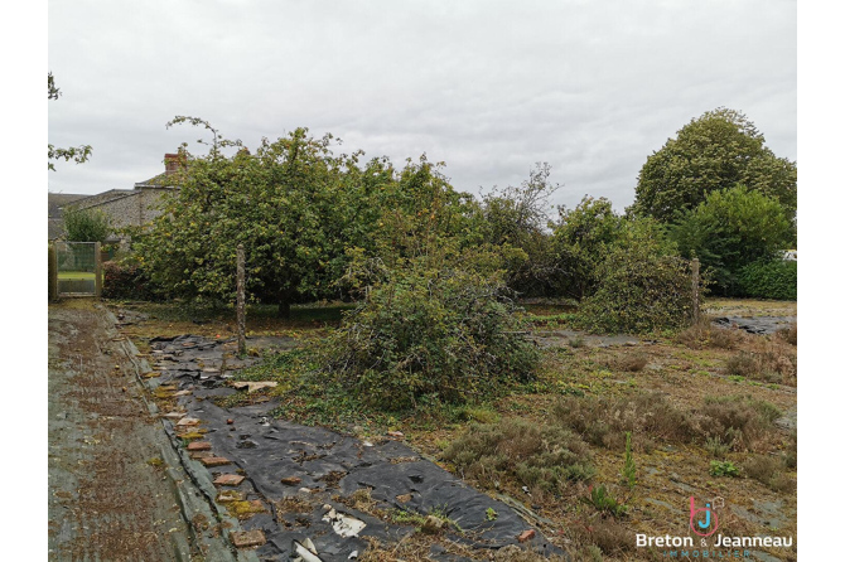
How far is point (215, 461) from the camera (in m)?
4.160
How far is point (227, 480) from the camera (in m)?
3.818
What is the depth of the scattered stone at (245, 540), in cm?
304.9
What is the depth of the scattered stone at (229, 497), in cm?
357.2
